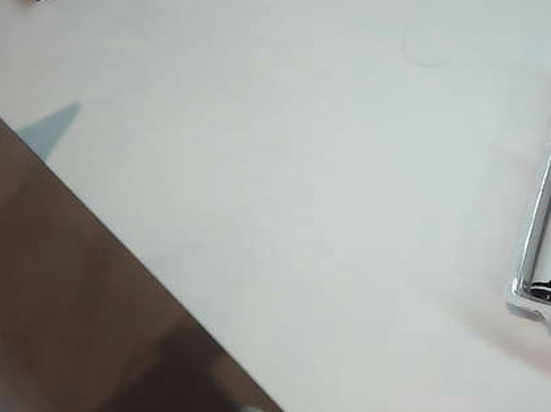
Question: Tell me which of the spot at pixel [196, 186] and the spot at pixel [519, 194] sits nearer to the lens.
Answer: spot at pixel [519, 194]

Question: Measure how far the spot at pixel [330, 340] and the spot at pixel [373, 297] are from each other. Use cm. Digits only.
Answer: 3.4

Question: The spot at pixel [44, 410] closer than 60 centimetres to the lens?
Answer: Yes

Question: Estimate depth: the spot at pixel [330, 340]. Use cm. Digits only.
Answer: 34.2

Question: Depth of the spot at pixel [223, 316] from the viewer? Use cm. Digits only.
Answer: 37.1

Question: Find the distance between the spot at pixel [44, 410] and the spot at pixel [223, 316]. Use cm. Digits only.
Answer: 13.2

